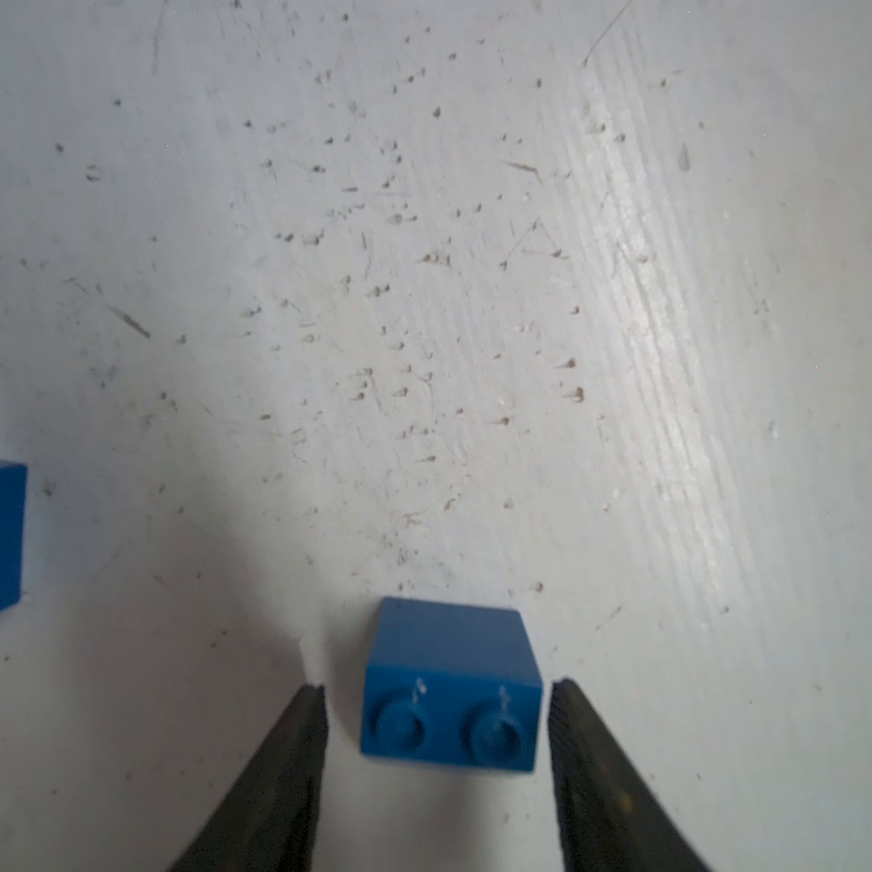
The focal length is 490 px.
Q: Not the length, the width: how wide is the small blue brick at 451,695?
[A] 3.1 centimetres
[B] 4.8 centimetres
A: A
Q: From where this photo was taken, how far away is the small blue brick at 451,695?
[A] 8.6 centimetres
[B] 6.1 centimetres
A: A
